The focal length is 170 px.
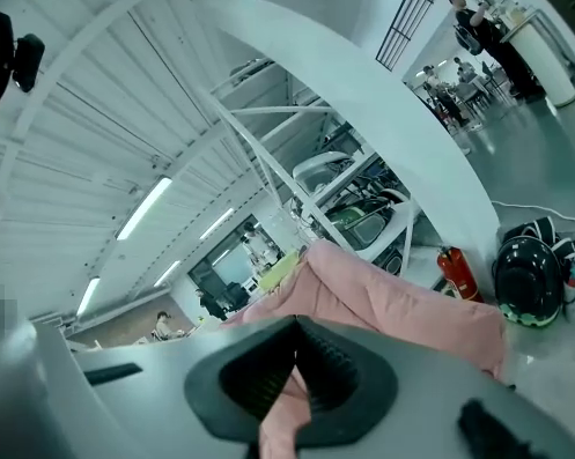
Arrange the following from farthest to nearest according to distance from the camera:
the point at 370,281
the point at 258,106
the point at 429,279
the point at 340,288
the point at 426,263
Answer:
the point at 258,106, the point at 426,263, the point at 429,279, the point at 340,288, the point at 370,281

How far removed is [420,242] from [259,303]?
1.402 meters

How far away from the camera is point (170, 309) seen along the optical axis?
4671 millimetres

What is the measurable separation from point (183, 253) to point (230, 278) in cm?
151.3

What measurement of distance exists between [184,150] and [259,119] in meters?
1.665

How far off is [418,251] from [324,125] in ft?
4.297

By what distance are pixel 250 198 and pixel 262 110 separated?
13.669ft

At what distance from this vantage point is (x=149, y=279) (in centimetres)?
433.1

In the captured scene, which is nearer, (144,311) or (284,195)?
(284,195)

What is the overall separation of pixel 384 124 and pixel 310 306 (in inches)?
35.02

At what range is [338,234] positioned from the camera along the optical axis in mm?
826

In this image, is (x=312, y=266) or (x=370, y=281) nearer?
(x=370, y=281)

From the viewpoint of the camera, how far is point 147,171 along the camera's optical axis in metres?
2.093

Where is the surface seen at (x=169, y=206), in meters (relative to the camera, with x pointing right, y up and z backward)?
(-2.385, 0.466, -3.168)

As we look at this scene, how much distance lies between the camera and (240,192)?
4.606 meters

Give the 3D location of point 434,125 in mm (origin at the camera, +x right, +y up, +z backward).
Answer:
(662, 478, -575)

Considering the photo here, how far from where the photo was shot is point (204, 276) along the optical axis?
482.6 centimetres

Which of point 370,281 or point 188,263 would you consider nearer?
point 370,281

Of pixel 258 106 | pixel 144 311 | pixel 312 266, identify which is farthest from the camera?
pixel 144 311

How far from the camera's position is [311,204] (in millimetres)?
838

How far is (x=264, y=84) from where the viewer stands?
3.436 ft

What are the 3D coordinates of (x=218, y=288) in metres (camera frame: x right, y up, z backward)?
(-2.033, -1.717, -4.797)

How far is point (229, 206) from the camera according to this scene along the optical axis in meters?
4.624
